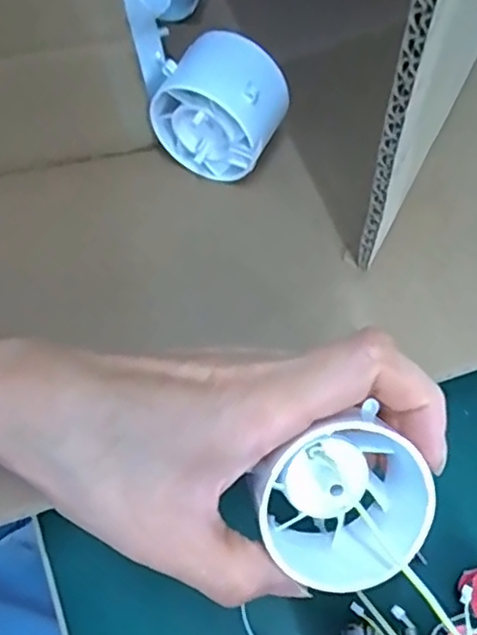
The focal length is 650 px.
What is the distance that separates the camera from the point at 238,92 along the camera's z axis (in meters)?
0.259

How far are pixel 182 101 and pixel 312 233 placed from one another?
76 mm

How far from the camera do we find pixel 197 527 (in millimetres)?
174

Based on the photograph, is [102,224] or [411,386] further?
[102,224]

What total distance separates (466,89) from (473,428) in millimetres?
157

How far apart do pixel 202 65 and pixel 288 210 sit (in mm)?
68

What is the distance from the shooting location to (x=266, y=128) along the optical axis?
0.273 meters

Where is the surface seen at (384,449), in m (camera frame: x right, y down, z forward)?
(0.046, 0.042, 0.204)

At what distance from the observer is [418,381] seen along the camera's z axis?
0.567 ft

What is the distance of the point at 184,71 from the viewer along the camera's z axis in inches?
10.60

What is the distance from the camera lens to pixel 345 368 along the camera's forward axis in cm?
16.7

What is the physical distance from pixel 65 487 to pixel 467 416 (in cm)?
19.6

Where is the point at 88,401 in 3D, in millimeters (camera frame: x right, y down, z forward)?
(-41, 23, 178)

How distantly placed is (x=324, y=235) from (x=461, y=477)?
126 mm

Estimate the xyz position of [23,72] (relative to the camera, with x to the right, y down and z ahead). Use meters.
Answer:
(-0.081, -0.092, 0.255)

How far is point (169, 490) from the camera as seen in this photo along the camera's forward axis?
0.565 feet

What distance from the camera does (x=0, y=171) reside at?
0.310 meters

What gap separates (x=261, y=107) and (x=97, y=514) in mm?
172

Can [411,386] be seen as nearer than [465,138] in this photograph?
Yes

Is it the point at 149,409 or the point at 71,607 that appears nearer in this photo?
the point at 149,409

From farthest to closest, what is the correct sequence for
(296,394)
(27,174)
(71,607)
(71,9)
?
(27,174), (71,607), (71,9), (296,394)

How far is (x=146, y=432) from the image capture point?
6.75 inches

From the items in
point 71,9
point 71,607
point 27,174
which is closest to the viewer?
point 71,9
